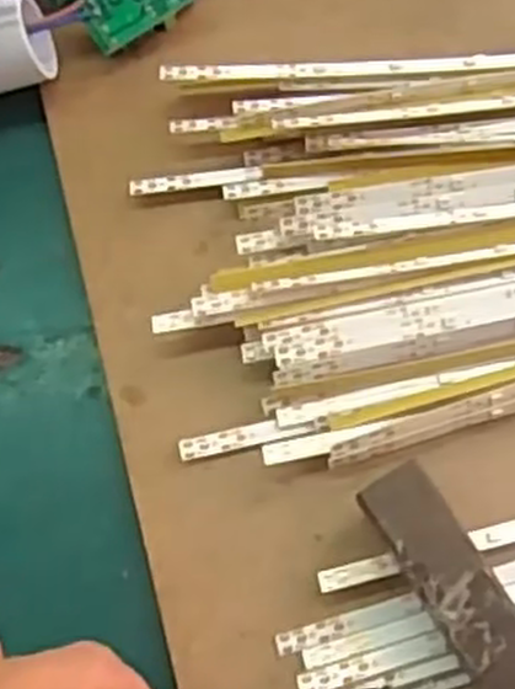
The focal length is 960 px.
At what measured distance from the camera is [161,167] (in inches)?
12.69

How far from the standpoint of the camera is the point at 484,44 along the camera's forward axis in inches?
12.79

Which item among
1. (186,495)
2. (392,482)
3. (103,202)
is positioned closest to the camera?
(392,482)

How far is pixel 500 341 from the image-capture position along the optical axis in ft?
0.937

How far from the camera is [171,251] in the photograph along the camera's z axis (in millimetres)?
313

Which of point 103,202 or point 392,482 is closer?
point 392,482

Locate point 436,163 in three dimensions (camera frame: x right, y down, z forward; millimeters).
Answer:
(58, -59, 305)

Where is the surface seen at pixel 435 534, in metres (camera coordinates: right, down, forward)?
(0.048, 0.051, 0.255)

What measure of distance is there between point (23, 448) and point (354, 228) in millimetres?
120

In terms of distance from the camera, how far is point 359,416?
28.4 cm

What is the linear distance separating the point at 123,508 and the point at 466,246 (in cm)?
13.0

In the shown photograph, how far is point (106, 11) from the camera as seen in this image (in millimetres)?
328

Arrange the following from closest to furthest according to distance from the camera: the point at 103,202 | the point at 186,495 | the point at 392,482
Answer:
the point at 392,482 → the point at 186,495 → the point at 103,202

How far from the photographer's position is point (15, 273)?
32.0 cm

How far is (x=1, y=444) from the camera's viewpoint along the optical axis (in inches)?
11.90

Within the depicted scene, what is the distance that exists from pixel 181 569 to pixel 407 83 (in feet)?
0.555

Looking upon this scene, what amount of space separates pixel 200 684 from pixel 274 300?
0.111 meters

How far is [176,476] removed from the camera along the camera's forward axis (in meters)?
0.289

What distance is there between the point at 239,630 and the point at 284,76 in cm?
17.5

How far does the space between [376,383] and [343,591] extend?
62 mm

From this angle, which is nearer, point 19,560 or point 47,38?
point 19,560

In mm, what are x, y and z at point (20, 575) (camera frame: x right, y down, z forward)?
(-68, 67, 290)
